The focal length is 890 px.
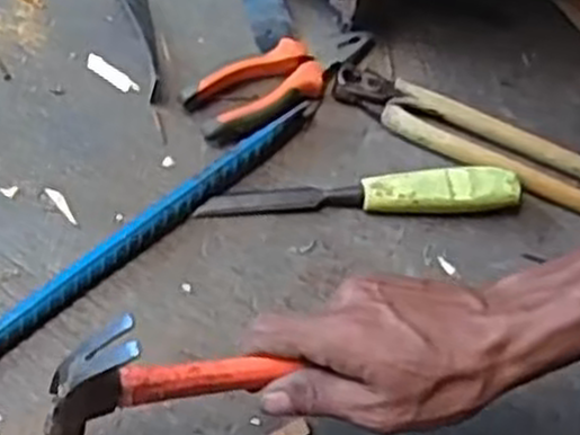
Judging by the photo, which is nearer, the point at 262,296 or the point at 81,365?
the point at 81,365

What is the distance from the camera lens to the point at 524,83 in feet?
2.38

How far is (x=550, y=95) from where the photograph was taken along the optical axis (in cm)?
72.4

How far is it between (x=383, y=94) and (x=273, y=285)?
6.86 inches

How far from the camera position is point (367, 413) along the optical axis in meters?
0.47

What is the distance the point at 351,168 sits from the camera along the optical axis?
66.8cm

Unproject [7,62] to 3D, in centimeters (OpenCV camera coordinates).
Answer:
(-21.3, -11.6, 63.9)

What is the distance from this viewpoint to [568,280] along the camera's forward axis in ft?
1.54

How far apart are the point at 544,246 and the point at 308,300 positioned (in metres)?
0.18

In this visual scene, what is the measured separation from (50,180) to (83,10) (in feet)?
0.50

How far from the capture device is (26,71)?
2.095 feet

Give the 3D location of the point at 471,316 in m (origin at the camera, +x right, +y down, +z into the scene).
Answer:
(0.087, 0.047, 0.472)

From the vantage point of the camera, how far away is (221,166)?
0.62 m

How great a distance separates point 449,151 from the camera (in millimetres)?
680

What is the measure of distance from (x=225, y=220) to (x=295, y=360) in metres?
0.16

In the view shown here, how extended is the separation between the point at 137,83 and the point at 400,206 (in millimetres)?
209

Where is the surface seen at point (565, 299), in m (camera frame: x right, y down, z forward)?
(0.129, 0.037, 0.460)

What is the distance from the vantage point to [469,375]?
1.513 ft
